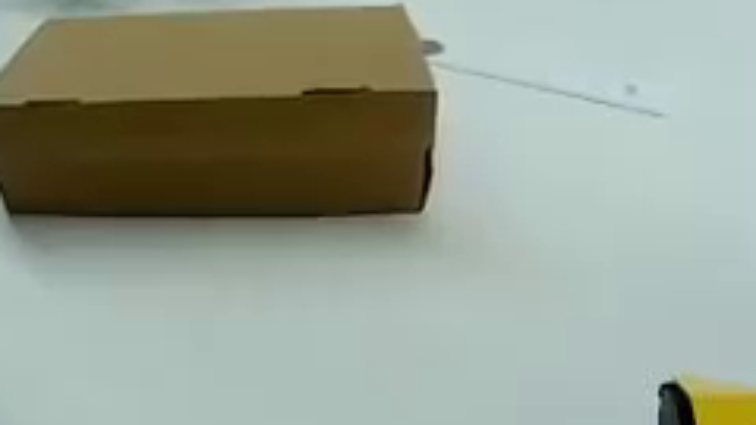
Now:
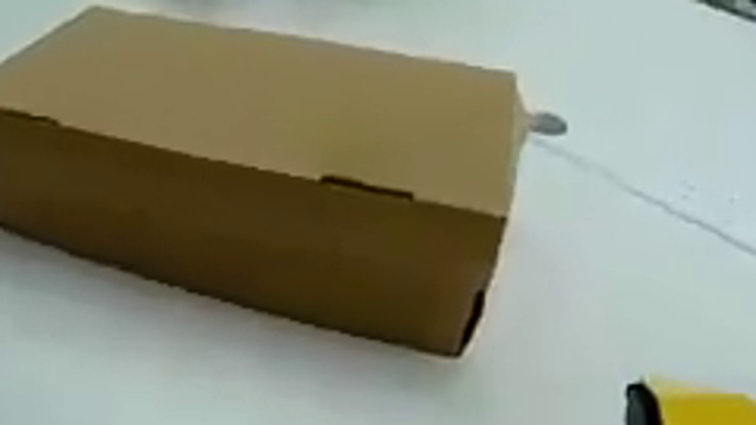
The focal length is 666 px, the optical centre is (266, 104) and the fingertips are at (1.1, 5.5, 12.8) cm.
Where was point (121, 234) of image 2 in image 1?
[127, 186]
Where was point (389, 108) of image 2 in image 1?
[323, 43]
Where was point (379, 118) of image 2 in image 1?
[319, 50]
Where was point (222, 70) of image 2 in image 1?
[181, 41]
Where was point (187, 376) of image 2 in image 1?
[200, 281]
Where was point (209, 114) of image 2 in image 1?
[195, 73]
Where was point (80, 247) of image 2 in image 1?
[88, 208]
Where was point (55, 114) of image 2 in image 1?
[74, 96]
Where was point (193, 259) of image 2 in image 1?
[187, 191]
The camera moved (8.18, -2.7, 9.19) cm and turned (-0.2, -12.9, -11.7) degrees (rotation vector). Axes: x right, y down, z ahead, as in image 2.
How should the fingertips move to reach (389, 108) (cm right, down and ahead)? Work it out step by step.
In image 1: (323, 43)
Lens distortion: small
Corrected for the turn = (323, 43) rotated by (0.2, 12.9, 11.7) degrees = (491, 67)
Disparity in x = 491 - 389 = 102 px
Pixels from centre = 491 - 266 = 225 px
Depth = (focal length · move right - pixels from centre · move ahead) / disparity = (666 · 8.18 - 225 · 9.19) / 102 = (5447.88 - 2067.75) / 102 = 3380.13 / 102 = 33.1 cm
Right of the camera = (x - centre x) · depth / focal length = (389 - 266) · 33.1 / 666 = 6.1 cm
Down from the camera = (y - centre y) · depth / focal length = (108 - 104) · 33.1 / 666 = 0.2 cm
Offset = (right, down, depth) - fingertips = (6.1, 0.2, 33.1) - (1.1, 5.5, 12.8) = (5.0, -5.3, 20.3) cm
Between the fingers? no
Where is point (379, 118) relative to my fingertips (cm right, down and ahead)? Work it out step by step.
In image 1: (319, 50)
Lens distortion: small
Corrected for the turn = (319, 50) rotated by (0.2, 12.9, 11.7) degrees = (485, 73)
Disparity in x = 485 - 379 = 106 px
Pixels from centre = 485 - 266 = 219 px
Depth = (focal length · move right - pixels from centre · move ahead) / disparity = (666 · 8.18 - 219 · 9.19) / 106 = (5447.88 - 2012.61) / 106 = 3435.27 / 106 = 32.4 cm
Right of the camera = (x - centre x) · depth / focal length = (379 - 266) · 32.4 / 666 = 5.5 cm
Down from the camera = (y - centre y) · depth / focal length = (118 - 104) · 32.4 / 666 = 0.7 cm
Offset = (right, down, depth) - fingertips = (5.5, 0.7, 32.4) - (1.1, 5.5, 12.8) = (4.4, -4.8, 19.6) cm
Between the fingers? no
